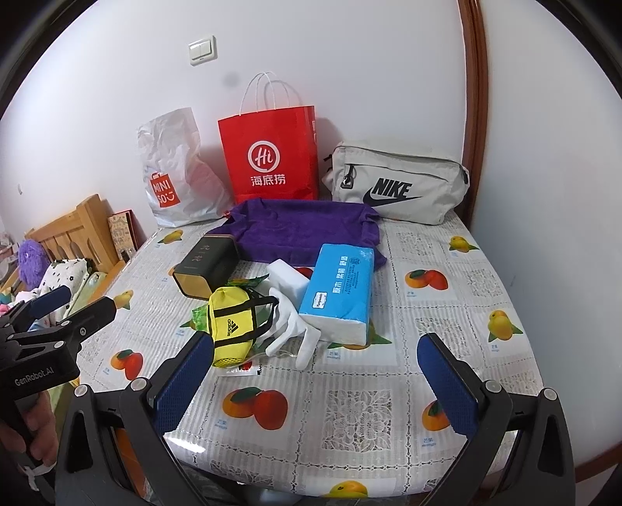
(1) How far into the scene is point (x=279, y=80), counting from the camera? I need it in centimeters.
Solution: 52.3 cm
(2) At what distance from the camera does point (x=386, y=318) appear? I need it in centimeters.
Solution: 34.7 cm
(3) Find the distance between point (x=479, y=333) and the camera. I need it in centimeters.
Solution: 30.1 cm
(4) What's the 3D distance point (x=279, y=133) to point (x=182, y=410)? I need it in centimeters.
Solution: 57.6 cm
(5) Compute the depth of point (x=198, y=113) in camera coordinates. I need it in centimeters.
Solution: 57.2 cm
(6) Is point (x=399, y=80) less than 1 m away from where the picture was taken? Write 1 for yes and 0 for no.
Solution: 1
